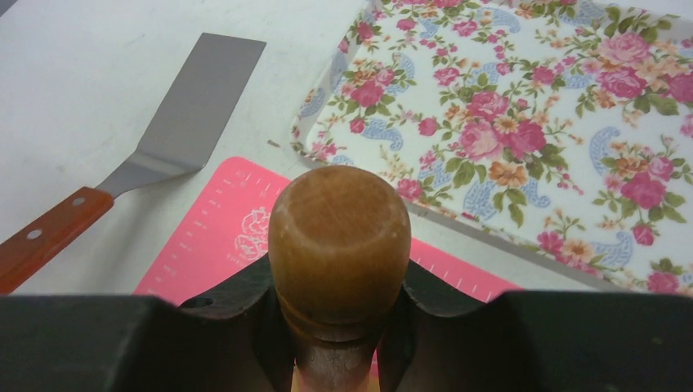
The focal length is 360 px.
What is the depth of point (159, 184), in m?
0.29
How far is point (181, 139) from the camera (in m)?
0.30
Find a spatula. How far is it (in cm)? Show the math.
Position in the image: (186, 126)
Edges: (44, 265), (259, 41)
Size in pixels = √((259 − 44)² + (265 − 41)²) = 310 px
Physical size ≈ 24.1 cm
Depth = focal length × physical size / size in pixels = 360 × 24.1 / 310 = 28.0 cm
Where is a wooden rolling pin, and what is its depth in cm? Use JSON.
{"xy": [340, 229], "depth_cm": 6.6}
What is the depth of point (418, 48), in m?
0.29
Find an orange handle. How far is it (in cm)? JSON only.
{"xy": [29, 248], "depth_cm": 20.0}
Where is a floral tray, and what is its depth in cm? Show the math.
Position in the image: (511, 104)
Edges: (312, 89), (686, 158)
Size in pixels = √((686 − 312)² + (158 − 89)²) = 380 px
Physical size ≈ 26.3 cm
Depth = focal length × physical size / size in pixels = 360 × 26.3 / 380 = 24.9 cm
